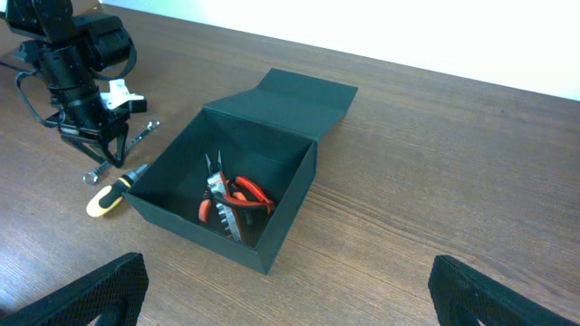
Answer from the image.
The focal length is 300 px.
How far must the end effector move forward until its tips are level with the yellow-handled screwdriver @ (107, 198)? About 0.302 meters along the axis.
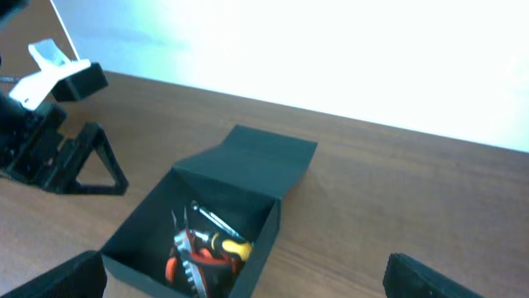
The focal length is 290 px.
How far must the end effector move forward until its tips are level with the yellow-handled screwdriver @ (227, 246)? About 0.264 meters along the axis.
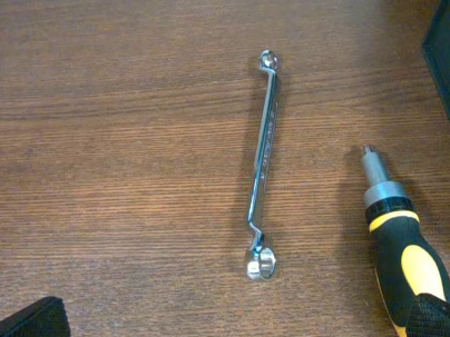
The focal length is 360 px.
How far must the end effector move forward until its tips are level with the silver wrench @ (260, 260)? About 0.086 meters along the axis.
